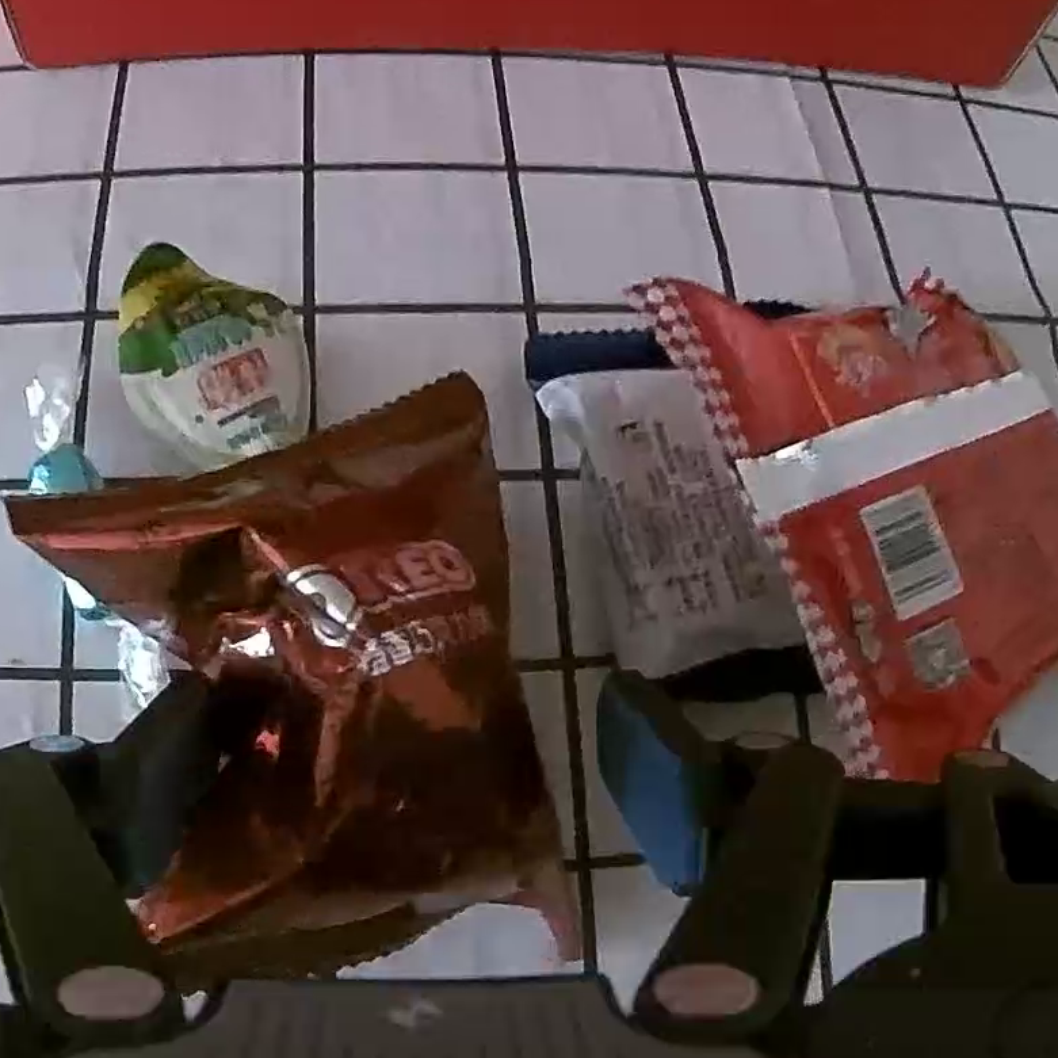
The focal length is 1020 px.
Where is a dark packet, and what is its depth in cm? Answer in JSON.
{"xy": [335, 579], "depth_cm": 13.7}
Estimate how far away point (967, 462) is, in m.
0.159
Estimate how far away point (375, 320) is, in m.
0.213
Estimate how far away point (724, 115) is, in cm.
24.3
